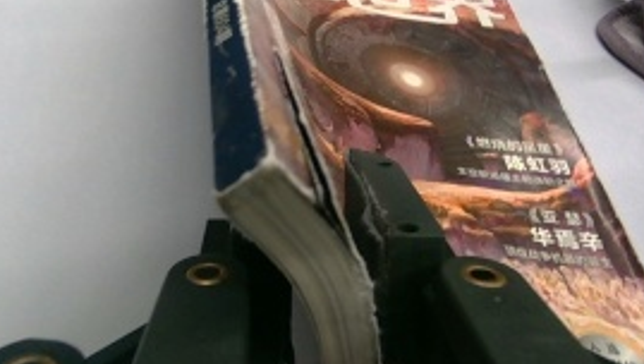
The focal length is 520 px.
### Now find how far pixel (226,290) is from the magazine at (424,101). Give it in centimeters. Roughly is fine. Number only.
16

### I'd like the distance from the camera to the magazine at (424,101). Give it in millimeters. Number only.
216

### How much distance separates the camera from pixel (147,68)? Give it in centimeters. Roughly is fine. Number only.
19

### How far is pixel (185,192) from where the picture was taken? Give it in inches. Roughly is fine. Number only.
6

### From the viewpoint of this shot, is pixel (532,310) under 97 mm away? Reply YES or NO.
YES

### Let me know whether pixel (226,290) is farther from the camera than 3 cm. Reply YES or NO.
YES

